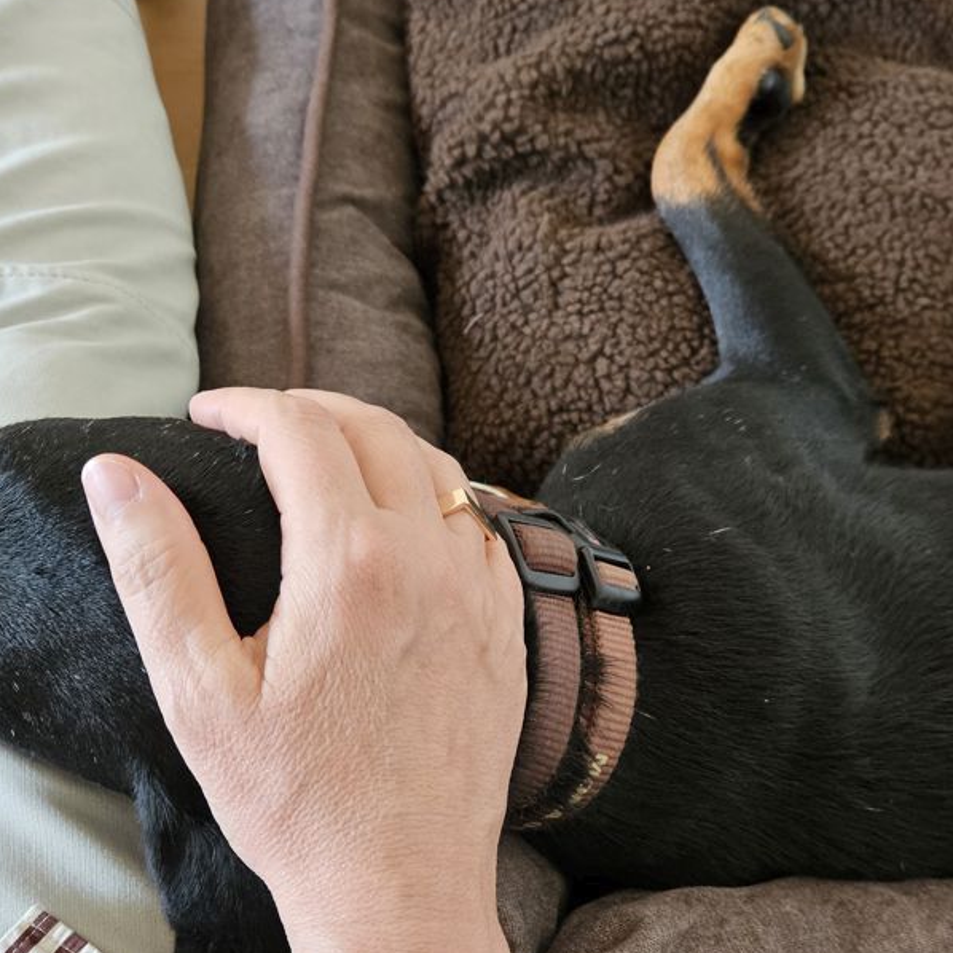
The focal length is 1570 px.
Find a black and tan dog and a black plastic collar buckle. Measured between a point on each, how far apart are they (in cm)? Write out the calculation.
Black and tan dog: at (773, 558), depth ≈ 50.1 cm
Black plastic collar buckle: at (582, 561), depth ≈ 44.8 cm
Difference in the image plane ≈ 6.2 cm
Depth difference = 50.1 − 44.8 = 5.3 cm
Straight-line distance = √(difference in the image plane² + depth difference²) = √(6.2² + 5.3²) = 8.2 cm
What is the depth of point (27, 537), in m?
0.426
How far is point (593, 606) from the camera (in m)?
0.448
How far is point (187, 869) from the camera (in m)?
0.425
